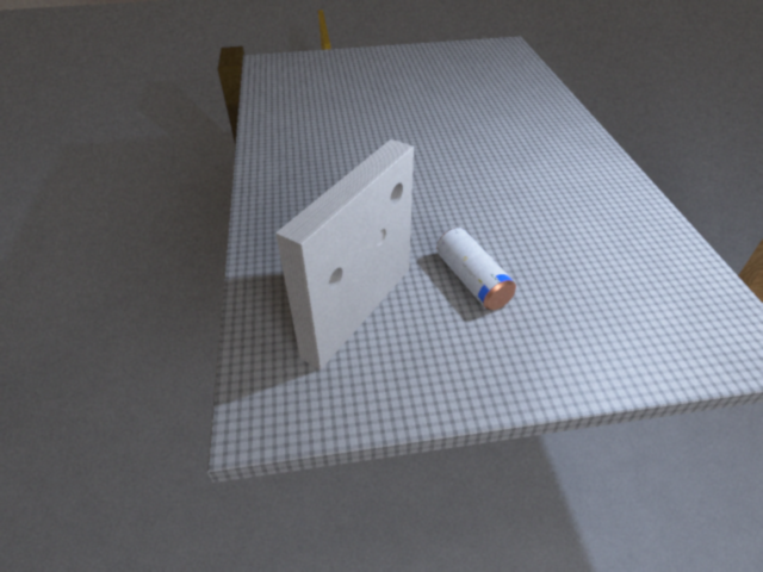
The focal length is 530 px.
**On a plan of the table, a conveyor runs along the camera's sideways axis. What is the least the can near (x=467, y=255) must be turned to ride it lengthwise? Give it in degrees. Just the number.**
64

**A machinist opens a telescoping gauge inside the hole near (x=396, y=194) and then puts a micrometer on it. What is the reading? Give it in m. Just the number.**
0.031

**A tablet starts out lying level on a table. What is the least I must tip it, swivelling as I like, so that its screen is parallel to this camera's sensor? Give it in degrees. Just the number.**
45

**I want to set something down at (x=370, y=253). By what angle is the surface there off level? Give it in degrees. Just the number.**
90

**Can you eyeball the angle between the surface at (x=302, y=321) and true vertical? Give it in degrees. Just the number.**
0

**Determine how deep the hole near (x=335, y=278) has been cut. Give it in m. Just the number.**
0.013

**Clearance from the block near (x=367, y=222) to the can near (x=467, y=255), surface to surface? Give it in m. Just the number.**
0.046

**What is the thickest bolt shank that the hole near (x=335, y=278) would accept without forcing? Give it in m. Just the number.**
0.027

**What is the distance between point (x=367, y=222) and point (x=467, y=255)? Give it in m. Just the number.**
0.188

